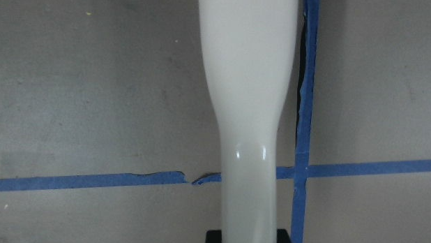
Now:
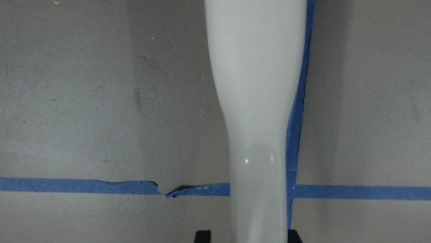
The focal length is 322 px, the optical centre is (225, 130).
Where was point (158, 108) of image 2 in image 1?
[183, 104]
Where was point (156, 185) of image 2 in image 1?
[183, 174]
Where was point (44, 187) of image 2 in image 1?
[80, 183]
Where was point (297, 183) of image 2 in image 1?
[310, 164]
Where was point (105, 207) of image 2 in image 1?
[137, 198]
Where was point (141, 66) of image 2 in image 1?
[166, 67]
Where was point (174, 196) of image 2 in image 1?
[199, 183]
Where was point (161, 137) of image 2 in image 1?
[186, 130]
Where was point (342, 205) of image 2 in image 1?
[350, 181]
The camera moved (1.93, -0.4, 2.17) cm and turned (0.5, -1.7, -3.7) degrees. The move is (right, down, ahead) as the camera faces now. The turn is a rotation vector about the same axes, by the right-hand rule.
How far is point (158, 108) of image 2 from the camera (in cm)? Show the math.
Match in image 1: (183, 104)
Lens distortion: small
Corrected for the turn = (183, 104) rotated by (-0.5, 1.7, 3.7) degrees = (194, 105)
Shift in x = 194 − 158 = 36 px
Pixels from centre = 194 − 225 = -31 px
Depth = (focal length × move right − pixels from centre × move ahead) / shift = (322 × 1.93 − (-31) × 2.17) / 36 = (621.46 − (-67.27)) / 36 = 688.73 / 36 = 19.1 cm
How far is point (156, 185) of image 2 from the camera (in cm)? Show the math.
Match in image 1: (183, 174)
Lens distortion: small
Corrected for the turn = (183, 174) rotated by (-0.5, 1.7, 3.7) degrees = (190, 174)
Shift in x = 190 − 156 = 34 px
Pixels from centre = 190 − 225 = -35 px
Depth = (focal length × move right − pixels from centre × move ahead) / shift = (322 × 1.93 − (-35) × 2.17) / 34 = (621.46 − (-75.95)) / 34 = 697.41 / 34 = 20.5 cm
